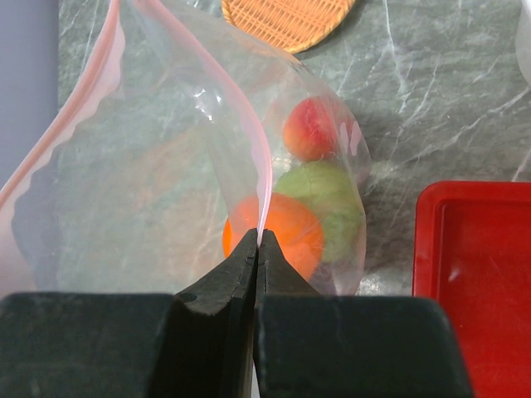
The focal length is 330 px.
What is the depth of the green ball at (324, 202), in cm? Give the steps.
Actual span ≈ 7.1 cm
Endpoints: (299, 166), (353, 243)
Apparent span = √((353 - 299)² + (243 - 166)²) = 94 px
Depth = focal length × actual span / apparent span = 330 × 7.1 / 94 = 24.9 cm
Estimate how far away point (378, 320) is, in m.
0.03
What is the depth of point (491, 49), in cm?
29.0
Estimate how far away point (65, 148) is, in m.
0.59
